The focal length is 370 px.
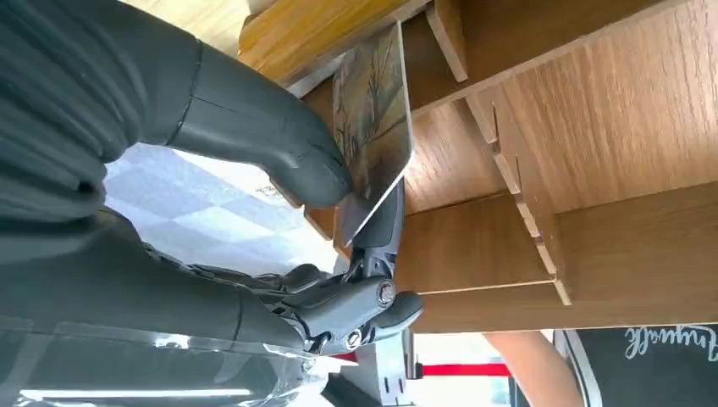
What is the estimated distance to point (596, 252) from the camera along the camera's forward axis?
195 millimetres

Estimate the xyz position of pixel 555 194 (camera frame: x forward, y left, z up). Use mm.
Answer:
(204, -109, 7)

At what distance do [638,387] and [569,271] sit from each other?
2.075ft

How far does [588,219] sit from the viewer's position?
0.668ft

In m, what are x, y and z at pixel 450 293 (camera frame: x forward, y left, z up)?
(0.230, -0.057, -0.055)

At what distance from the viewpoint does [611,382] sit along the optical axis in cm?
65.1

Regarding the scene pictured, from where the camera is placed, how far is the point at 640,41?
0.471 feet

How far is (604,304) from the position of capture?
183 millimetres

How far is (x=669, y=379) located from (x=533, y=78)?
2.402ft

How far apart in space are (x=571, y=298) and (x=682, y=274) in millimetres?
48

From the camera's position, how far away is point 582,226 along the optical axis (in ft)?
0.669

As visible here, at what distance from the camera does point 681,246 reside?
0.577 feet

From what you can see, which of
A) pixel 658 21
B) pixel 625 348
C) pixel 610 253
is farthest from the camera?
pixel 625 348

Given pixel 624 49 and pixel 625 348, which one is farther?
pixel 625 348

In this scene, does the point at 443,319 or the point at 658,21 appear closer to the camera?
the point at 658,21

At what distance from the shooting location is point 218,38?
21.1 cm

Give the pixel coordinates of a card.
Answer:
(373, 127)

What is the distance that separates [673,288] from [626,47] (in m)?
0.113
